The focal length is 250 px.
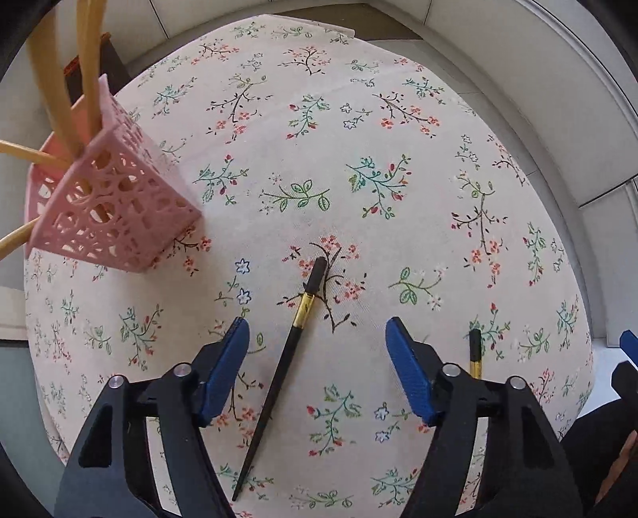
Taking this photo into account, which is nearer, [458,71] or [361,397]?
[361,397]

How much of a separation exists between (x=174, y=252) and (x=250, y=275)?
59 millimetres

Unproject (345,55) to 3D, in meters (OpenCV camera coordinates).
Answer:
(0.027, -0.210, 0.186)

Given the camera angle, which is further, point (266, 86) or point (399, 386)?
point (266, 86)

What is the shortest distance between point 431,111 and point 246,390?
25.3 cm

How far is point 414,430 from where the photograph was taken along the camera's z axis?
12.3 centimetres

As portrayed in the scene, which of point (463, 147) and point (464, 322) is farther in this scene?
point (463, 147)

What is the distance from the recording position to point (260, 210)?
0.15 m

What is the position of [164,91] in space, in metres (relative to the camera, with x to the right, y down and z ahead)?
(-0.158, -0.172, 0.168)

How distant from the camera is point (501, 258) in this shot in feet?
0.47

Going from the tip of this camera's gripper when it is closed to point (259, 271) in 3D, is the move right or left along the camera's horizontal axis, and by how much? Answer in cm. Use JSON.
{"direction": "left", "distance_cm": 3.5}

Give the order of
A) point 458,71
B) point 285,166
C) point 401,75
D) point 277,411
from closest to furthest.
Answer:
point 277,411, point 285,166, point 401,75, point 458,71

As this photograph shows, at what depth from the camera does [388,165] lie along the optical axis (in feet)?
0.51

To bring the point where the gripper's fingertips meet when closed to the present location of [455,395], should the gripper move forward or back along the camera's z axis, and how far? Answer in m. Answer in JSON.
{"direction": "back", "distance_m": 0.069}

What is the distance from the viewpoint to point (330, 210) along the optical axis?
0.15 meters

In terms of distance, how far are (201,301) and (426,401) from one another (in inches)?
5.27

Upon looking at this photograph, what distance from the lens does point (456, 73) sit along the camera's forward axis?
0.52m

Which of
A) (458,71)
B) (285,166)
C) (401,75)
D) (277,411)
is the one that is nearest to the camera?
(277,411)

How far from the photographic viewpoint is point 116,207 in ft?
0.29

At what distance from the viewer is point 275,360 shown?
13.4cm

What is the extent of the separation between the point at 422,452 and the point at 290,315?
0.441 ft

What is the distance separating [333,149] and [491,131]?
159mm

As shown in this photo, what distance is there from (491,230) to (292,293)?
147mm

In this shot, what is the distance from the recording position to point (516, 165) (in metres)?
0.16

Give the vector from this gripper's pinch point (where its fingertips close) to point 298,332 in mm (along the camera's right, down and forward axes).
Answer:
(-11, 5, 3)

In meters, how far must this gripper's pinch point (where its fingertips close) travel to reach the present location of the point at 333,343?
0.02

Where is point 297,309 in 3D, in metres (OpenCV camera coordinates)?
(-0.013, 0.028, 0.139)
